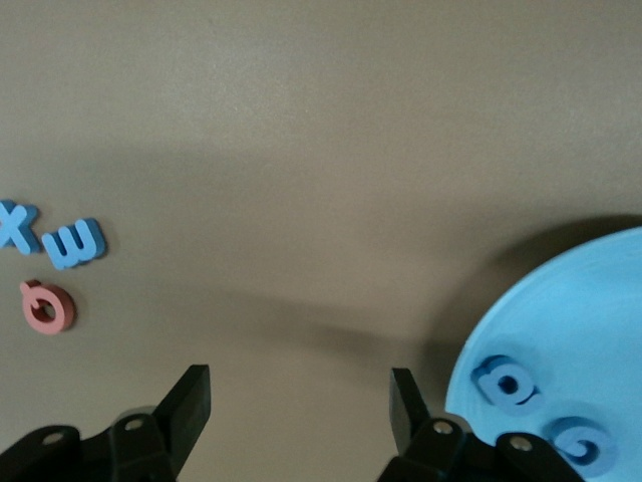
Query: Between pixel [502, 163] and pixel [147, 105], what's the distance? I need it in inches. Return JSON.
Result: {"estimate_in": 7.5}
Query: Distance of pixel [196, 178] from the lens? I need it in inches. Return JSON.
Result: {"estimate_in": 8.6}
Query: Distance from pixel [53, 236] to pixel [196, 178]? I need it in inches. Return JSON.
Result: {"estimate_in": 4.0}
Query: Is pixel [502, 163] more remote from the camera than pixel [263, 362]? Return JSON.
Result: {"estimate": false}
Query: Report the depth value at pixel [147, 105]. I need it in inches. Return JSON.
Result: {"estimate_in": 8.5}
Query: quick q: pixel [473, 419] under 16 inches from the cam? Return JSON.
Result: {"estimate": true}
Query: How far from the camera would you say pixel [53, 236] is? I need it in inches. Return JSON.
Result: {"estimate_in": 9.4}
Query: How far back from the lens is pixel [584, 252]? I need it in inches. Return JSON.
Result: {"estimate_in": 6.5}
